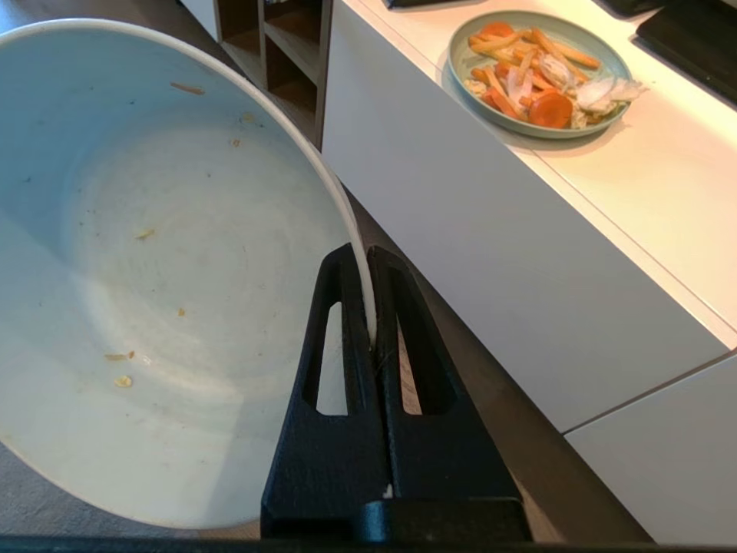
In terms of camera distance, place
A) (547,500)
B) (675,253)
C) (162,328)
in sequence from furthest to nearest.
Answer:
(547,500)
(675,253)
(162,328)

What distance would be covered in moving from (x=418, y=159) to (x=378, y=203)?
0.157m

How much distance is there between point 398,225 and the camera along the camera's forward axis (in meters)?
0.767

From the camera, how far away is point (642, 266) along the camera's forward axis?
0.455 m

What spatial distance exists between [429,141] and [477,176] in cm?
8.0

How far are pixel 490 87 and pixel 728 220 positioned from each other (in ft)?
0.839

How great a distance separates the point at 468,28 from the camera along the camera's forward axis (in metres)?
0.563

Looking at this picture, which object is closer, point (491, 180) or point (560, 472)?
point (491, 180)

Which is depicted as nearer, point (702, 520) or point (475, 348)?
point (702, 520)

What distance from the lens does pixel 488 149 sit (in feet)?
1.735

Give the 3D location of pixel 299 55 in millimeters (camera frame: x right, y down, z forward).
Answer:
(-109, -344, 766)

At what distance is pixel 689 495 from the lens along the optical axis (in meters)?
0.545

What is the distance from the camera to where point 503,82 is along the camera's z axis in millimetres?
525

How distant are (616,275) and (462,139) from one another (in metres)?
0.210

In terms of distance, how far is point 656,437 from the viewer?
54.2cm

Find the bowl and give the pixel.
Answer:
(123,277)

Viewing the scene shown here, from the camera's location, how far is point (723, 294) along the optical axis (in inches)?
17.75

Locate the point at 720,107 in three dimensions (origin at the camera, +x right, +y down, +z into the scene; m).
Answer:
(0.385, -0.186, 0.578)
